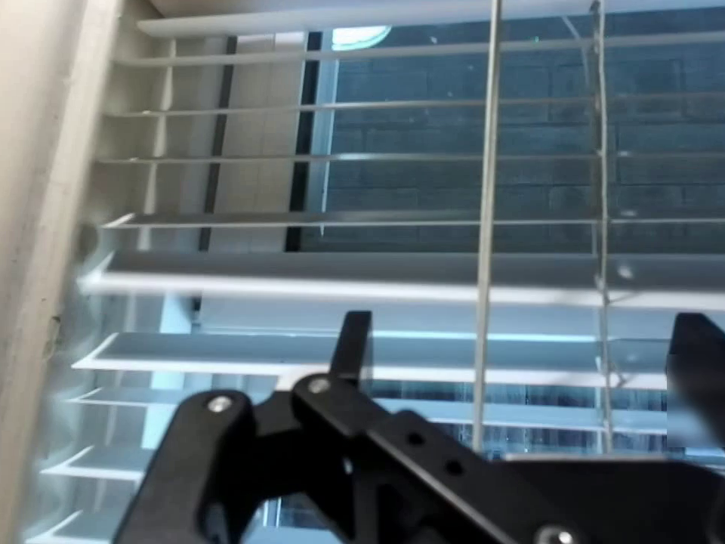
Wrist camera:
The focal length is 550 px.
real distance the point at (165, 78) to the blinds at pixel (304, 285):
10.6 cm
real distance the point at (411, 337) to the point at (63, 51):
17.2 cm
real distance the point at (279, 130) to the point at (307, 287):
7.7 cm
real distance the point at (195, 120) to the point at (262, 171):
3.5 cm
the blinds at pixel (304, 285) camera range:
23.1 cm
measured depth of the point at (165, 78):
24.2 cm
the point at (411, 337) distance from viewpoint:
22.2 cm
